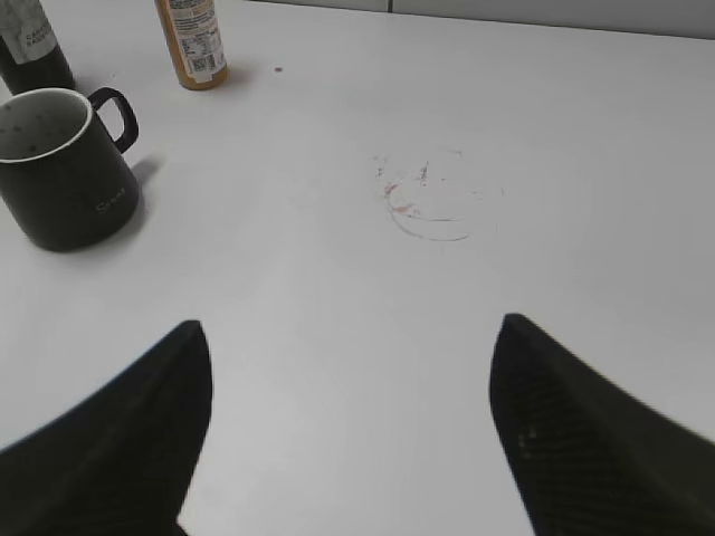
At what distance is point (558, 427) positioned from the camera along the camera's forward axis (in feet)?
0.296

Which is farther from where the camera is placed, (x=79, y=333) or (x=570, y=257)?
(x=570, y=257)

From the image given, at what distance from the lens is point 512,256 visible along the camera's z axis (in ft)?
1.330

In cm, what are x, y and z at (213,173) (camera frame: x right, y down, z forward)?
(-12.4, -6.3, 46.8)

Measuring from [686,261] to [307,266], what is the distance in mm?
274

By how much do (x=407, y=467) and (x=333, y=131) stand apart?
303 mm

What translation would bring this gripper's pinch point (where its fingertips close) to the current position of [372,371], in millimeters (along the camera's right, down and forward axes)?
(9, 53, 227)

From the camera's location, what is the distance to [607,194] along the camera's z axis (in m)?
0.444

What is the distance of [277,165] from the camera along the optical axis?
472 mm

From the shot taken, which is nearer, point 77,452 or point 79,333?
point 77,452

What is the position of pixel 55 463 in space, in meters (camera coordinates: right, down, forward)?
(-0.038, 0.027, 0.069)

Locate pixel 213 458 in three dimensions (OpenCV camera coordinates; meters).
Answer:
(-0.084, 0.121, 0.316)

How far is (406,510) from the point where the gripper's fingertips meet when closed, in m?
0.212

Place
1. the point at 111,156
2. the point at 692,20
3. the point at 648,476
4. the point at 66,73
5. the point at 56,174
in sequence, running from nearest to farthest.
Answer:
the point at 648,476 < the point at 56,174 < the point at 111,156 < the point at 66,73 < the point at 692,20

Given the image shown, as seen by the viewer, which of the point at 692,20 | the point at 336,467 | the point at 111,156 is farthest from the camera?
the point at 692,20

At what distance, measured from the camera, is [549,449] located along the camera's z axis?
0.308ft

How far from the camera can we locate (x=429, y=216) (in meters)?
0.432

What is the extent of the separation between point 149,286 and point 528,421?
343mm

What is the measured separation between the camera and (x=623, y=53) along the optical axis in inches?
22.53

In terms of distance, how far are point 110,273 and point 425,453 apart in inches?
10.06

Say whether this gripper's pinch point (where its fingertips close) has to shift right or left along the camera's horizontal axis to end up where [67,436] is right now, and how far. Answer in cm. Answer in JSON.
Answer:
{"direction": "left", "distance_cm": 3.9}

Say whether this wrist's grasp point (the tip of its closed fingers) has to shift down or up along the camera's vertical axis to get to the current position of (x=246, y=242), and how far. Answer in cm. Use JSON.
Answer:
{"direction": "up", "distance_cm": 2.9}

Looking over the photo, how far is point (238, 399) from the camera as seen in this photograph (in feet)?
1.110

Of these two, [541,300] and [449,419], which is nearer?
[449,419]

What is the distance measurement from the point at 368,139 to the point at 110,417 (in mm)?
433

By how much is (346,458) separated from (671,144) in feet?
1.268

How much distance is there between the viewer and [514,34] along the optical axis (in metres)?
0.601
